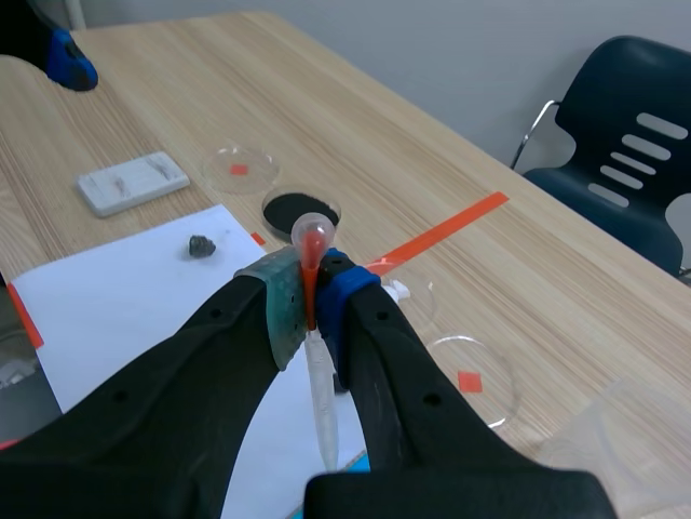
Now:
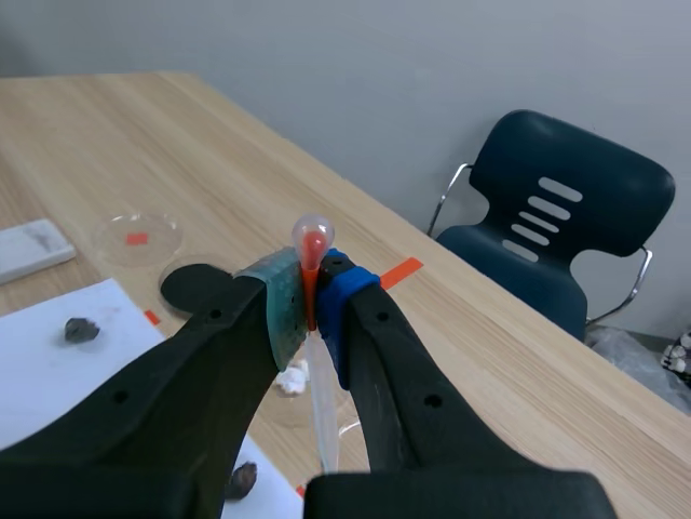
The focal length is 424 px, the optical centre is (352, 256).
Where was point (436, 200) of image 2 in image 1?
[519, 140]
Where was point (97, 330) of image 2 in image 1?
[214, 247]
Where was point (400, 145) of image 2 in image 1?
[481, 83]
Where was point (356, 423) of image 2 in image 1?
[446, 339]
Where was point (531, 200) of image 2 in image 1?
[626, 139]
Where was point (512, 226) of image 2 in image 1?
[601, 168]
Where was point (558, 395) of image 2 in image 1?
[650, 329]
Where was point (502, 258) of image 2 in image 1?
[588, 202]
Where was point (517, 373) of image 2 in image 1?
[606, 306]
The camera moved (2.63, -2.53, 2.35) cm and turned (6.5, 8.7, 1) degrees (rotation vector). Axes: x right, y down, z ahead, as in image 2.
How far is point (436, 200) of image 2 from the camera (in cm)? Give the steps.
Same point in image 1: (519, 140)
Lens distortion: small
With the camera's turn undone = (519, 140) rotated by (-6.5, -8.7, -1) degrees = (444, 192)
Parallax in x = 444 - 436 = 8 px, too small to triangulate
Estimated depth ≈ 125.0 cm
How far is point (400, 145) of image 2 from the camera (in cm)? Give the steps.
Same point in image 1: (481, 83)
Lens distortion: small
With the camera's turn undone = (481, 83) rotated by (-6.5, -8.7, -1) degrees = (407, 140)
Parallax in x = 407 - 400 = 7 px, too small to triangulate
Estimated depth ≈ 117.6 cm
